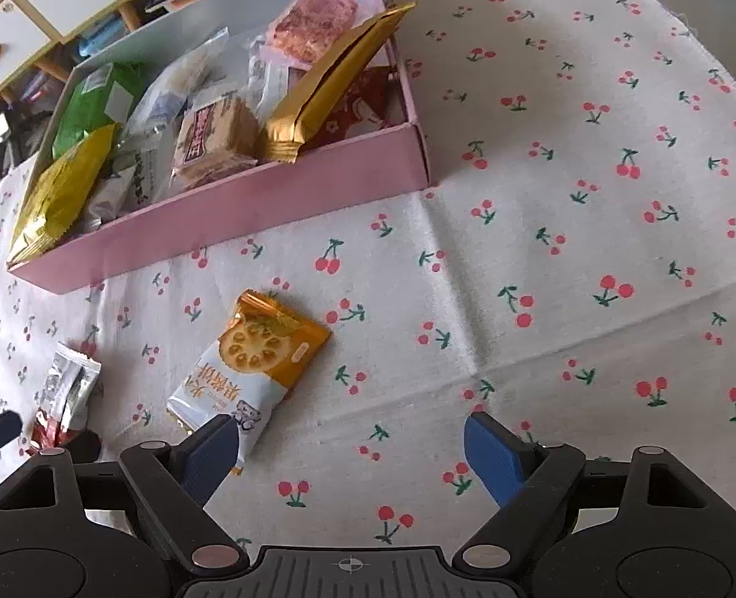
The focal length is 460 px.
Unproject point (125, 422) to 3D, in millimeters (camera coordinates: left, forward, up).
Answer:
(126, 212, -64)

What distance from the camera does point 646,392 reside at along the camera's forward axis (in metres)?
0.153

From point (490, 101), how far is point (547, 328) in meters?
0.124

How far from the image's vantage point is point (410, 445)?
0.568ft

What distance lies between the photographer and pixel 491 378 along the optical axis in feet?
0.569

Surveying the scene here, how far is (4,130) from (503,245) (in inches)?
51.99

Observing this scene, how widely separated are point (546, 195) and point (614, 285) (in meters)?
0.051

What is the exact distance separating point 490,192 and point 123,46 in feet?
0.990

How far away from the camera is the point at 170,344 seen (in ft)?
0.726

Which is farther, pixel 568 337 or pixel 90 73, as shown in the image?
pixel 90 73

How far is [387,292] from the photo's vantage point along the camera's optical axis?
0.653 feet

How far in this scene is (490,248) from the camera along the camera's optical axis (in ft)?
0.633

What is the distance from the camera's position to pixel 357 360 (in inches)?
7.56

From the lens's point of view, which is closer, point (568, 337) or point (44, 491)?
point (44, 491)

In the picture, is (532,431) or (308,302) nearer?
(532,431)

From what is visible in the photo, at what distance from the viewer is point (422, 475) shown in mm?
167

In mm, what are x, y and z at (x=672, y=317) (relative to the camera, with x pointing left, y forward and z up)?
(-124, 159, -7)

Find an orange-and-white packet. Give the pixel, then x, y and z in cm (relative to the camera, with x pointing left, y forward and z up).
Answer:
(252, 363), at (4.9, 19.0, -2.7)
